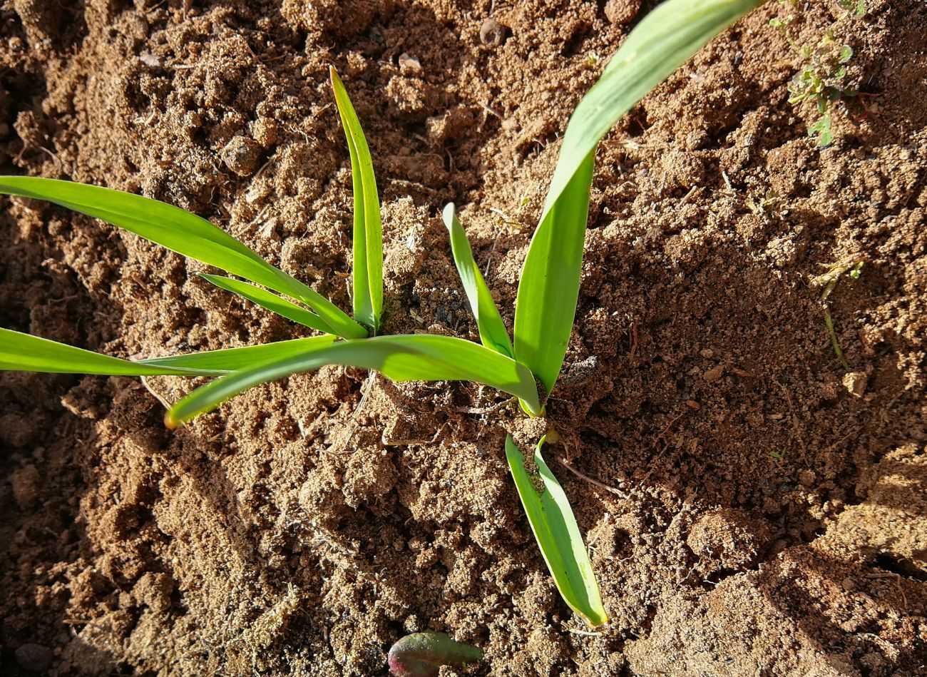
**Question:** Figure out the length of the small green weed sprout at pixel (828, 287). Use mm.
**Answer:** 34 millimetres.

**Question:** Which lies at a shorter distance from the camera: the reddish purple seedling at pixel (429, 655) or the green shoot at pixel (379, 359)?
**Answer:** The green shoot.

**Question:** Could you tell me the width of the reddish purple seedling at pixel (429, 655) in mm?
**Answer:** 14 millimetres.

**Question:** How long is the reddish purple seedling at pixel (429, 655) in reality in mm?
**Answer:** 30 millimetres.

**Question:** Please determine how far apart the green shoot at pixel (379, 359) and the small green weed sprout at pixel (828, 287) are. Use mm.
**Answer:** 150 millimetres.

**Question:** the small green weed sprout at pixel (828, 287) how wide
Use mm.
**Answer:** 13 millimetres.

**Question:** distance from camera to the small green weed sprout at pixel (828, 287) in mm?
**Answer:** 233 millimetres.

